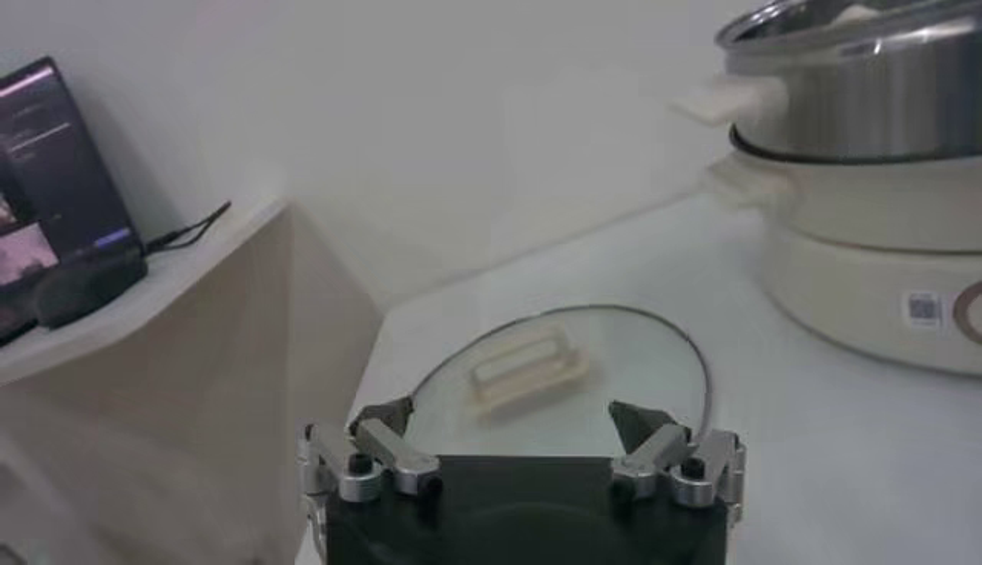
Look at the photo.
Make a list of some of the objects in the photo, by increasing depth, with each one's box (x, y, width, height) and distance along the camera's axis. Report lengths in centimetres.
- white electric cooker: [677, 0, 305, 373], 26.4 cm
- stainless steel steamer pot: [689, 0, 293, 163], 27.2 cm
- glass pot lid: [405, 306, 307, 152], 39.9 cm

